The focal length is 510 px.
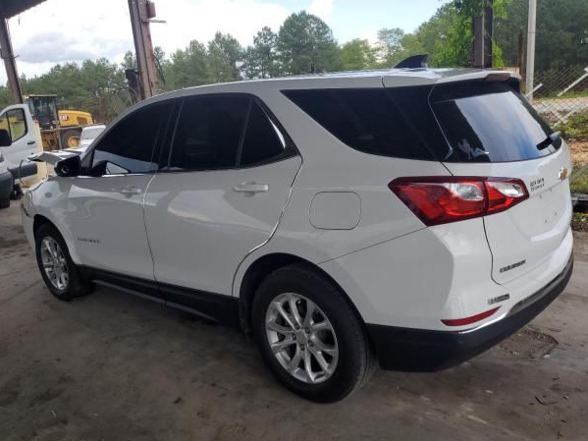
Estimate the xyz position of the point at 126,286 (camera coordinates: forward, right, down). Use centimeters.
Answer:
(388, -127, 50)

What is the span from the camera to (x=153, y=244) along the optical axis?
3440 millimetres

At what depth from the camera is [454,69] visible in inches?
108

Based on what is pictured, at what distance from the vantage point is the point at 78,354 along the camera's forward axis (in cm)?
366

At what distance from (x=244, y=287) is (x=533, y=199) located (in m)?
1.58

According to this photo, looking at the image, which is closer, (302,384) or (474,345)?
(474,345)

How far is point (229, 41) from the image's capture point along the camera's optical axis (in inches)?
3047

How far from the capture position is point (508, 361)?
10.3ft

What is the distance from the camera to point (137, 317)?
13.9 ft

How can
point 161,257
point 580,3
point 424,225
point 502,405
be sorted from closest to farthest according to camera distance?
point 424,225 < point 502,405 < point 161,257 < point 580,3

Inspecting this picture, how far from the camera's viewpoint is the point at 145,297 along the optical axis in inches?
148

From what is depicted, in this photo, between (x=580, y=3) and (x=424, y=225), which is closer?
(x=424, y=225)

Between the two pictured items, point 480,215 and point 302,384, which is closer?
point 480,215

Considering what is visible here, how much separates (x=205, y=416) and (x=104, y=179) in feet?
6.47

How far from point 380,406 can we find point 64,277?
3.15m

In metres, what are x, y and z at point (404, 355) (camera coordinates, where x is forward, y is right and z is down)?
(2.39, 0.52, 0.63)

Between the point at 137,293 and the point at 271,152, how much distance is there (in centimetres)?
171

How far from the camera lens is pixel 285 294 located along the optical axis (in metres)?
2.73

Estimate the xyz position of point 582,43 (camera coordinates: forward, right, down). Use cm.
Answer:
(4737, 2648, -1621)

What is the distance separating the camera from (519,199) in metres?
2.33

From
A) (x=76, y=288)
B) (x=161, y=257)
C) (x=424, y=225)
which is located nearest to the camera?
(x=424, y=225)

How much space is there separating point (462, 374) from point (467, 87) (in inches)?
65.0

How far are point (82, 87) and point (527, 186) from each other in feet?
265
